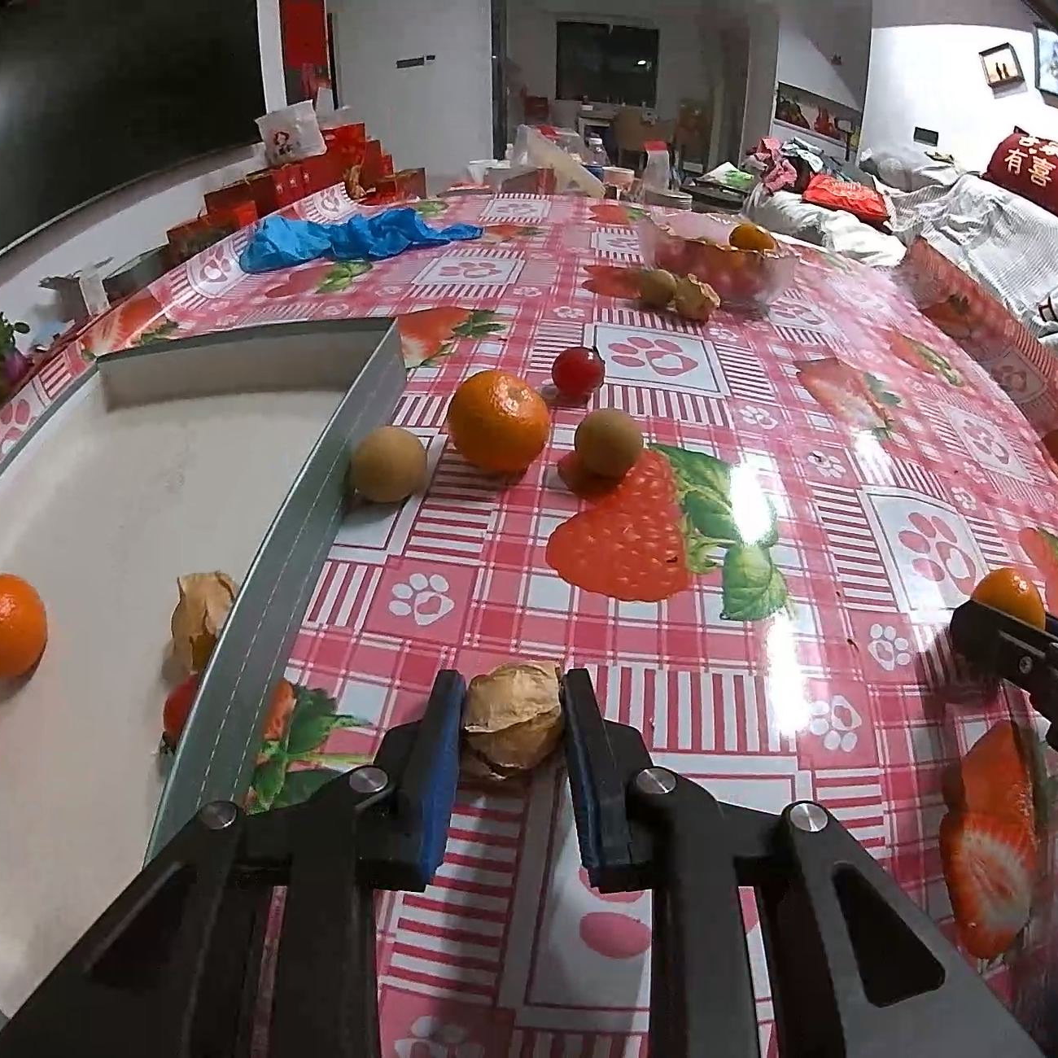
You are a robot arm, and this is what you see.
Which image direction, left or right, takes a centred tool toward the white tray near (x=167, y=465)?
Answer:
left
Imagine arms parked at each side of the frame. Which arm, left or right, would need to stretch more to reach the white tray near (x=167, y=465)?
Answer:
right
